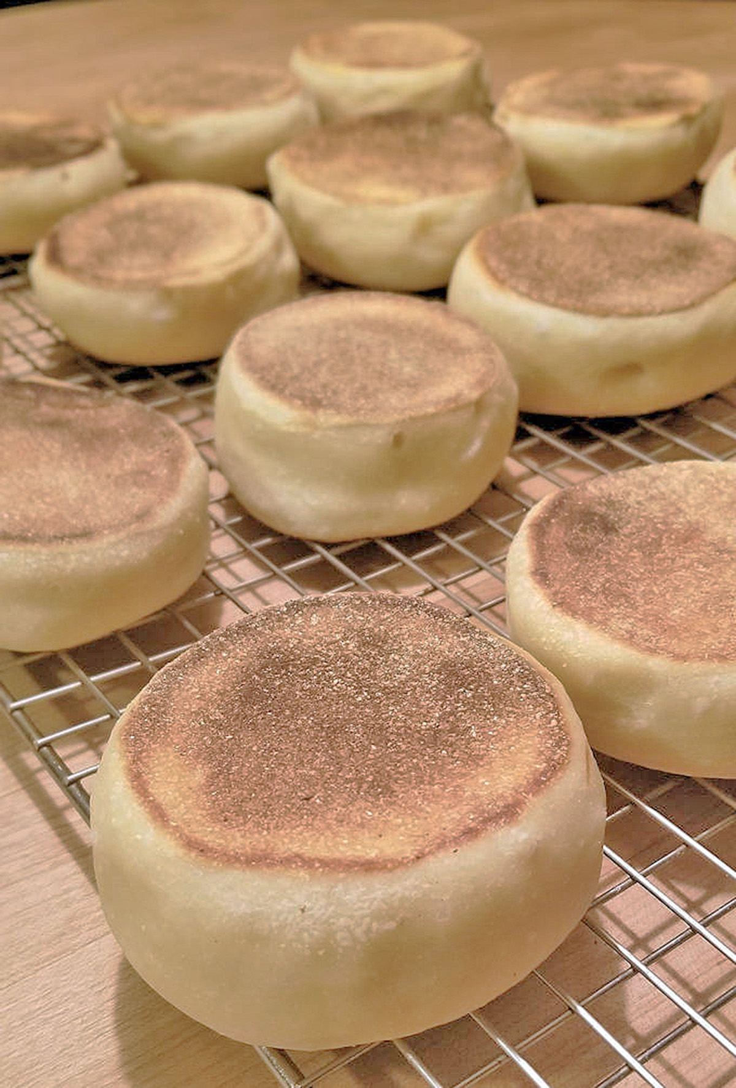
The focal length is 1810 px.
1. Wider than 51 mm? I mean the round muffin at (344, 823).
Yes.
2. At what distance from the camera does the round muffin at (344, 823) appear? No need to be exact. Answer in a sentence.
The depth of the round muffin at (344, 823) is 12 in.
